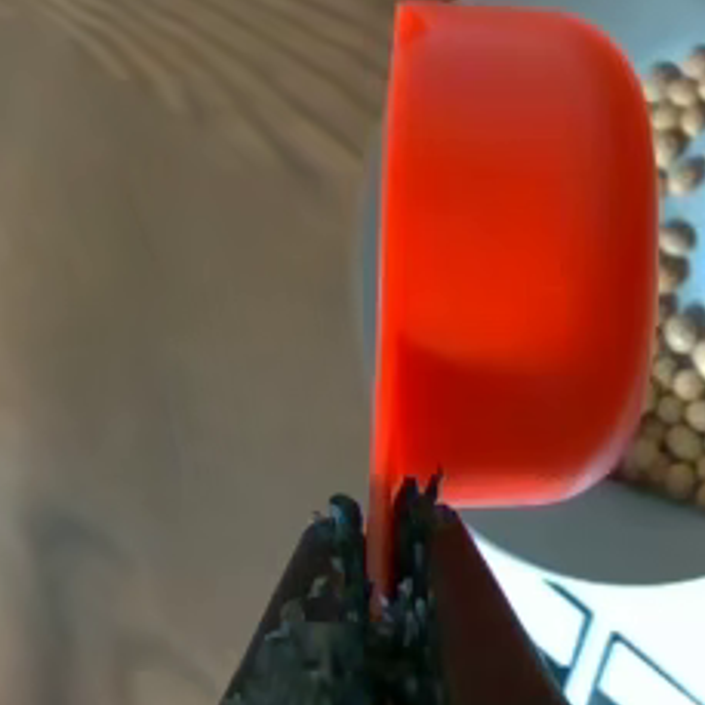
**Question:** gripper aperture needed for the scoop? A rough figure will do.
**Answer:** ~3 cm

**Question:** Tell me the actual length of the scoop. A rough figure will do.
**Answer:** ~5 cm

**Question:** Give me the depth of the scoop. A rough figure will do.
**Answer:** ~10 cm

